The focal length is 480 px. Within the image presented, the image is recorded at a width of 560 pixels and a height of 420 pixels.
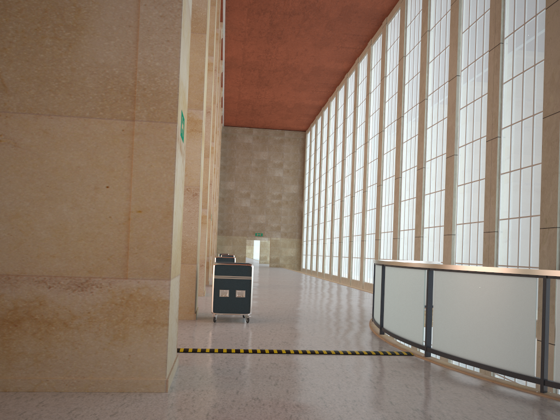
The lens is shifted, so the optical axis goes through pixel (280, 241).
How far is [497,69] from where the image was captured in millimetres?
18039

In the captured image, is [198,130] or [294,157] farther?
[294,157]

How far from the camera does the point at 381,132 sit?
31.2m

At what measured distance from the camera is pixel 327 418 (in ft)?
18.1

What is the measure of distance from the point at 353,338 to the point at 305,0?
992 inches

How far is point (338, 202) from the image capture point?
140ft

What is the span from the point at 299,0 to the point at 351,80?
1145cm

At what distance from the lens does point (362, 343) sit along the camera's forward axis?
10371mm

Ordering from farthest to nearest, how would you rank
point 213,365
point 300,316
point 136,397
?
point 300,316, point 213,365, point 136,397

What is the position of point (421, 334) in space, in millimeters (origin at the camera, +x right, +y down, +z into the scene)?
(2717, 1785, 9266)

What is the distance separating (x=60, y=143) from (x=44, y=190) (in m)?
0.64

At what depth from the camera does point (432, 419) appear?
5635mm

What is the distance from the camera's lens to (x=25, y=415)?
525 cm

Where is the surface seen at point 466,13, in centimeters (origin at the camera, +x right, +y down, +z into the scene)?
(807, -989, 2097)

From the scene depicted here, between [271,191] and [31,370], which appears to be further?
[271,191]

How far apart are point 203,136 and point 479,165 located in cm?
1164

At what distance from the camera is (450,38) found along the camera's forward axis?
72.3 ft

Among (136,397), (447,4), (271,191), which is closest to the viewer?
(136,397)

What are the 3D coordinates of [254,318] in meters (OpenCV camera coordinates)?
(-0.72, 2.15, 13.66)

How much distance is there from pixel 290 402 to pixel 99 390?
2.43 m

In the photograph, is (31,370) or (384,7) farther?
(384,7)

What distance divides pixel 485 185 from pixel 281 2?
18.7 m

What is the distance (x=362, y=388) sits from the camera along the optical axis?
6.85m
